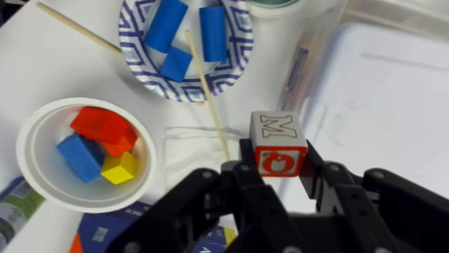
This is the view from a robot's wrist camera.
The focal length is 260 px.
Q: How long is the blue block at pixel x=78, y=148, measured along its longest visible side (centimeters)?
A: Estimated 6.3 cm.
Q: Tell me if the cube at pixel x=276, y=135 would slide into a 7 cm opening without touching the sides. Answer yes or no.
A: yes
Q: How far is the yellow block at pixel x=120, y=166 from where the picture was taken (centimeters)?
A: Approximately 32.9 cm.
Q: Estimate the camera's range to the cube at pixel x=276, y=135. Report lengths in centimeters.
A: Looks like 14.9 cm.
